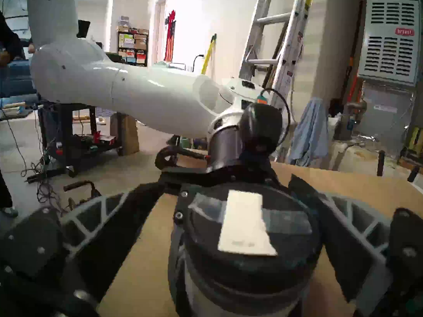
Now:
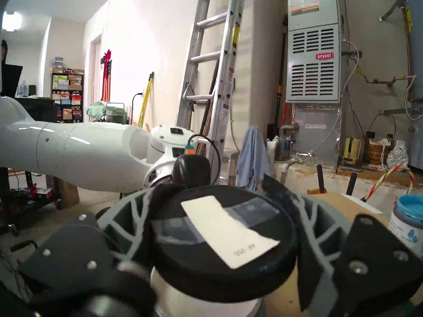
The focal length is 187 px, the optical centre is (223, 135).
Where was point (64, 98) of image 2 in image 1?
[130, 56]
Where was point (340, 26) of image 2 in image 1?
[420, 4]
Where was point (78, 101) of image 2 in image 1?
[142, 60]
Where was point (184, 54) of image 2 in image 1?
[250, 15]
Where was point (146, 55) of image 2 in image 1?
[209, 16]
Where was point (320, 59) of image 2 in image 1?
[400, 34]
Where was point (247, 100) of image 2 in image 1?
[313, 69]
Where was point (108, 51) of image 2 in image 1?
[173, 11]
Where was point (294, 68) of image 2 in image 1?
[370, 40]
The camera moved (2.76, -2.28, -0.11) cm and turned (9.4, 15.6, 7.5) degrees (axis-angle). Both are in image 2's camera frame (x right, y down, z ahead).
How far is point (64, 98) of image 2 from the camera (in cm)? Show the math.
In image 1: (130, 56)
Lens distortion: too large to triangulate
Depth by eye ≈ 384.5 cm
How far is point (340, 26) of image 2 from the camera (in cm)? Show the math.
In image 1: (420, 4)
Lens distortion: too large to triangulate
Depth by eye ≈ 107.2 cm
